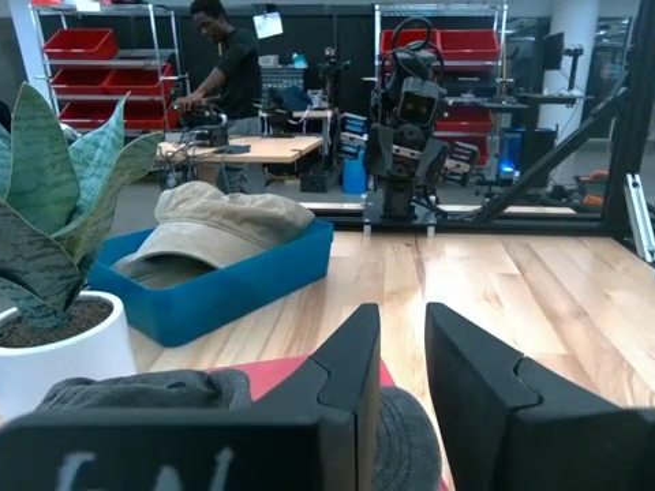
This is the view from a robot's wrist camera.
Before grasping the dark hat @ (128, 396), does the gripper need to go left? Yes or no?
yes

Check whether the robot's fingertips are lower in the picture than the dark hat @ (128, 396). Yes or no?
No.

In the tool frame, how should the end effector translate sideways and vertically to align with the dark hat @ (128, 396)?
Shift 0.122 meters left and 0.081 meters down.

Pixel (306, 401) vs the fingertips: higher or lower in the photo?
In the photo, pixel (306, 401) appears lower than the fingertips.

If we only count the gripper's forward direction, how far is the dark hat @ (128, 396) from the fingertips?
0.075 meters more.

